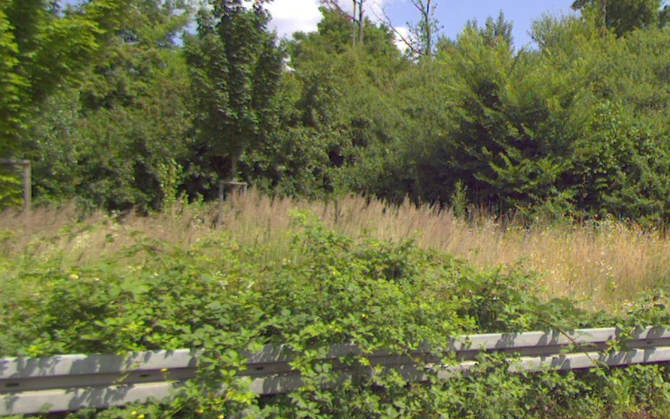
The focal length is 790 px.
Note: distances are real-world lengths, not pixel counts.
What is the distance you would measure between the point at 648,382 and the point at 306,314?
294cm

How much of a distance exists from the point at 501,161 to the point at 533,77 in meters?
2.25

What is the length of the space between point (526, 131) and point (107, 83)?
62.5 ft

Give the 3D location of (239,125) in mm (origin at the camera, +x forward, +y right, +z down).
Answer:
(17991, -1940, -1730)

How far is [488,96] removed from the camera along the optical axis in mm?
21110

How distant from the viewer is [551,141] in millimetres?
19764

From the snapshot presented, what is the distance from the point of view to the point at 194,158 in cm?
2332

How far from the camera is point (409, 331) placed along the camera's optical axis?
17.9 feet

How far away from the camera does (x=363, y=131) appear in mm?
25432

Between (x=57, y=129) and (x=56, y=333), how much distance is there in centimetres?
2248

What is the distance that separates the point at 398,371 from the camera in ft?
18.1

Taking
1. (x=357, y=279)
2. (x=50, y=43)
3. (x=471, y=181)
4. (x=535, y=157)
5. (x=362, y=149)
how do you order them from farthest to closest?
(x=362, y=149) > (x=471, y=181) > (x=535, y=157) > (x=50, y=43) > (x=357, y=279)

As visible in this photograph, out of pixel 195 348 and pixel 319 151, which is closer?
pixel 195 348

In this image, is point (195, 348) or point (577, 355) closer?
point (195, 348)

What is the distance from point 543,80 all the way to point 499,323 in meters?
14.6

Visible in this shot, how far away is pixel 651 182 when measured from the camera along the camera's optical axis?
1935 centimetres

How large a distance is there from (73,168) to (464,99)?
1193cm

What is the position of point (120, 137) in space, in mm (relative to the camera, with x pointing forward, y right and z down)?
(28640, -6840, -2239)

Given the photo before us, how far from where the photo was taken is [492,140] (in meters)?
20.5

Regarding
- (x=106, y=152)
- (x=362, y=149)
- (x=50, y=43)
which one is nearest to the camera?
(x=50, y=43)

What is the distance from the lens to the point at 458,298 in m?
6.58

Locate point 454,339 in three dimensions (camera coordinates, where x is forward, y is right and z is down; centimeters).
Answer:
(566, 86, 91)
